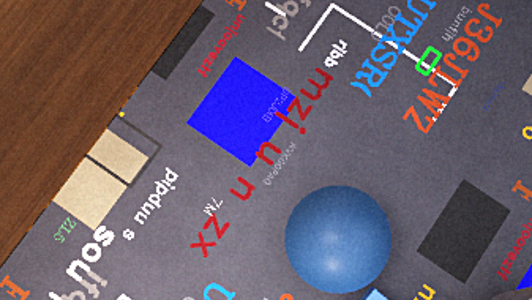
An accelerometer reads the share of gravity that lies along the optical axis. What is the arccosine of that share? 12 deg
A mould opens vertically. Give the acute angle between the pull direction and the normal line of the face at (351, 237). 11 deg
